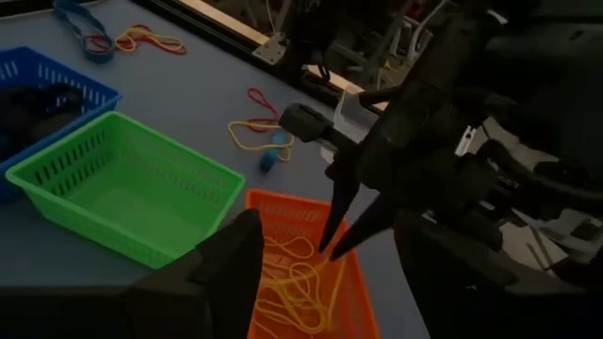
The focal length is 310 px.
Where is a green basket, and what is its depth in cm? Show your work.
Location: (116, 182)
Endpoints: (94, 240), (149, 129)
Size in pixels = sqrt((149 - 94)^2 + (240 - 129)^2) = 124 px
Real size ≈ 11.7 cm
Depth = focal length * real size / size in pixels = 310 * 11.7 / 124 = 29.2 cm
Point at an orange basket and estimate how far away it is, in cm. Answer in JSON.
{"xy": [294, 216], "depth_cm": 32.8}
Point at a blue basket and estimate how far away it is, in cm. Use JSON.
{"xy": [28, 69], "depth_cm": 32.1}
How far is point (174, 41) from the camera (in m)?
0.560
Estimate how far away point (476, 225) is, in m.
0.208
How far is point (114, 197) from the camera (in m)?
0.299
